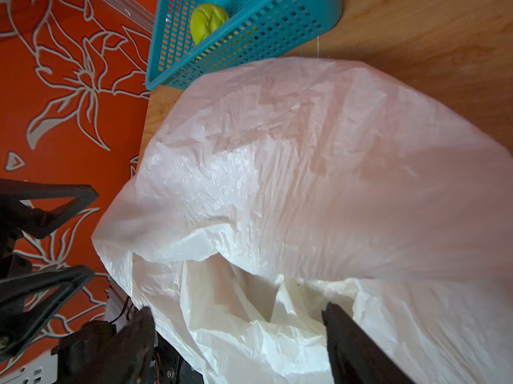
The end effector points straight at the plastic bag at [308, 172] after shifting 0.04 m right and 0.04 m up.
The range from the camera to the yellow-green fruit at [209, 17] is 0.38 m.
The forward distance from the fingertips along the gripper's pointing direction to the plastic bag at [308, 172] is 0.06 m.
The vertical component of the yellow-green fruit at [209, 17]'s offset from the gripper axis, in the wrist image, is 0.16 m up.
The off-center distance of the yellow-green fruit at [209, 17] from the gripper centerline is 0.05 m left.
